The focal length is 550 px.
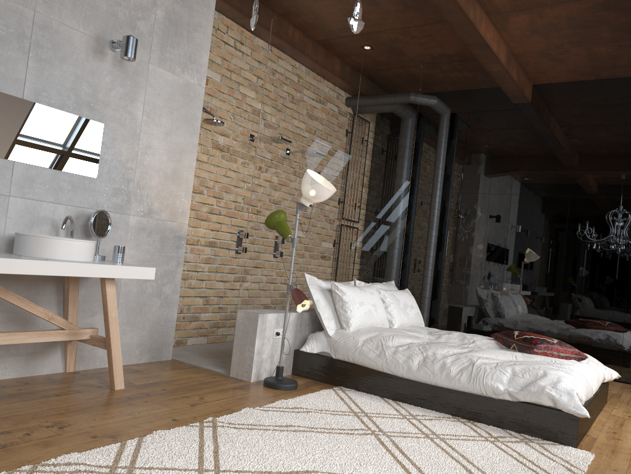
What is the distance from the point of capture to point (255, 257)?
166 inches

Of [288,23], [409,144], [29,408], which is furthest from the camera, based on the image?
[409,144]

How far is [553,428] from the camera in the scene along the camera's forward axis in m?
3.29

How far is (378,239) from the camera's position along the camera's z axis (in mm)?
5906

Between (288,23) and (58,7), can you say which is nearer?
(58,7)

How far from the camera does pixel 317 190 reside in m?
3.84

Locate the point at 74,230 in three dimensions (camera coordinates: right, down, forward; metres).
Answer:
(-1.60, -0.04, 3.63)

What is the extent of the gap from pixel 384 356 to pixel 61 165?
254cm

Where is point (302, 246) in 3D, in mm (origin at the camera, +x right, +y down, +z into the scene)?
(-115, 83, 4728)

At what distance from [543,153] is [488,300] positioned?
1.89 metres

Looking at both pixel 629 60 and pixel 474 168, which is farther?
pixel 474 168

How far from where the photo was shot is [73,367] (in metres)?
3.66

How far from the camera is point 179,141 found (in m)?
4.32

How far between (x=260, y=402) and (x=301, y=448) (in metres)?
0.83

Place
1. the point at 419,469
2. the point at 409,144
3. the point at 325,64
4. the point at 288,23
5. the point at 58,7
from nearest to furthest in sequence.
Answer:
1. the point at 419,469
2. the point at 58,7
3. the point at 288,23
4. the point at 325,64
5. the point at 409,144

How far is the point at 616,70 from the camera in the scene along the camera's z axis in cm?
598

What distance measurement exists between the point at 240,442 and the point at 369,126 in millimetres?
3712

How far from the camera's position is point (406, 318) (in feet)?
16.7

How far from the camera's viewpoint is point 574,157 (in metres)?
6.36

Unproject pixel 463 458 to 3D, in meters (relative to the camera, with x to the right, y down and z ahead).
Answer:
(0.75, 1.13, 2.78)

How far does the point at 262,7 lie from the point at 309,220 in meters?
2.23

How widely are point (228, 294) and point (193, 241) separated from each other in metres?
0.75
